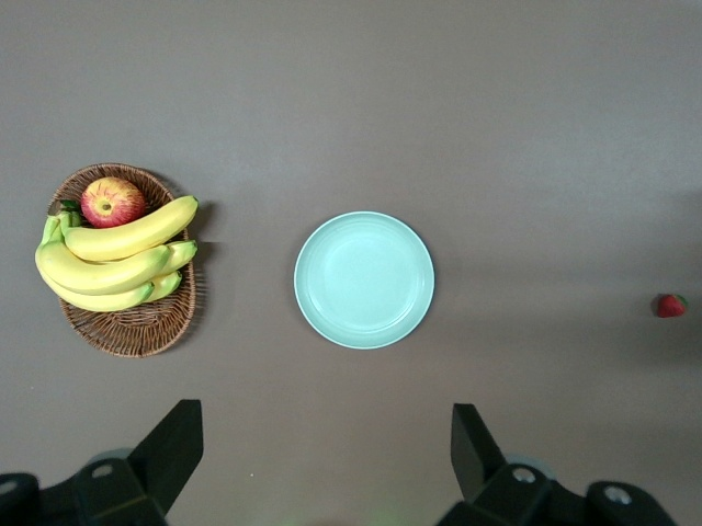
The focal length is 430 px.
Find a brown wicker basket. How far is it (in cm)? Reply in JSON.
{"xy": [129, 328], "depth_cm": 64.0}
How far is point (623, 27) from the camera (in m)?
0.57
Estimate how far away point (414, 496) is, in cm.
67.7
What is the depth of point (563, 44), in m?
0.58
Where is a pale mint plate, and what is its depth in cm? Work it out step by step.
Position in the image: (364, 281)
Endpoints: (293, 280), (434, 280)
Size in pixels = 434 − 293 = 141 px
True size ≈ 20.2 cm
Depth = focal length × true size ÷ size in pixels = 430 × 20.2 ÷ 141 = 61.6 cm
